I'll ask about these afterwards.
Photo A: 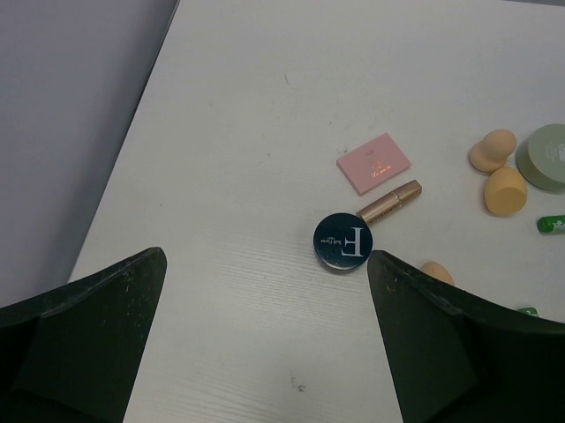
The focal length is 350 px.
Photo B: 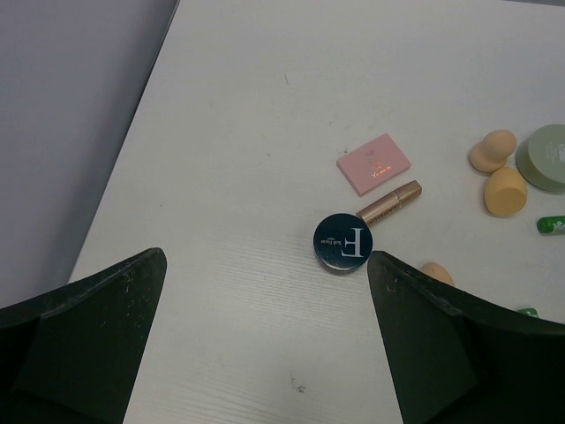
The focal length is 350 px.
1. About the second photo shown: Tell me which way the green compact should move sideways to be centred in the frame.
left
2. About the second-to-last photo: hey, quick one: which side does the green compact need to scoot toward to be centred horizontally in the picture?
left
